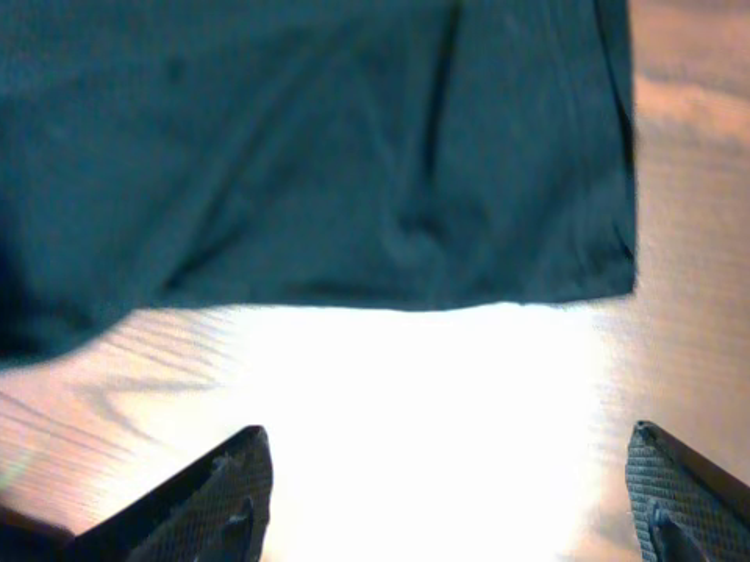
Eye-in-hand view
**Question:** Please give the three-axis offset from the jaws to the black fabric at pixel column 333, row 153. No need to be exact.
**Answer:** 5 cm to the left, 3 cm up, 16 cm forward.

